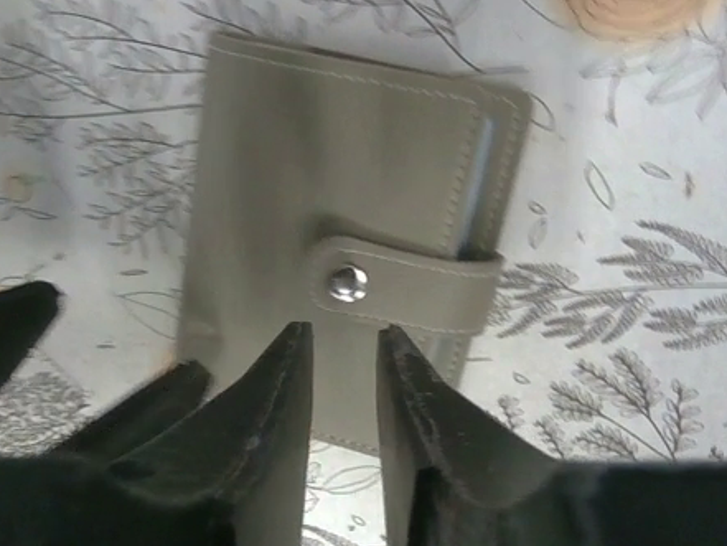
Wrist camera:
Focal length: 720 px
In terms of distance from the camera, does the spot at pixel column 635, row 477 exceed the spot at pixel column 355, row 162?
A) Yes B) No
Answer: B
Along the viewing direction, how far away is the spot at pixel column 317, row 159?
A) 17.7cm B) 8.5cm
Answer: A
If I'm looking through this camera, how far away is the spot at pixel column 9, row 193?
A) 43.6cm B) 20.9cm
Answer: B
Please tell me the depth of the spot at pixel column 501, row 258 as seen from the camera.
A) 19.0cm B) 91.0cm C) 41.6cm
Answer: A
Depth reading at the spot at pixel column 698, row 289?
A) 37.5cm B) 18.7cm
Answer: B
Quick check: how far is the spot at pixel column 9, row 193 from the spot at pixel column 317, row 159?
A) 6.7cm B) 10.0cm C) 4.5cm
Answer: B
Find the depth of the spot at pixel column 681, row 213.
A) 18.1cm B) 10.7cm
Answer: A
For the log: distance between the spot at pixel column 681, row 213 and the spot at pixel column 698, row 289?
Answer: 2.1cm
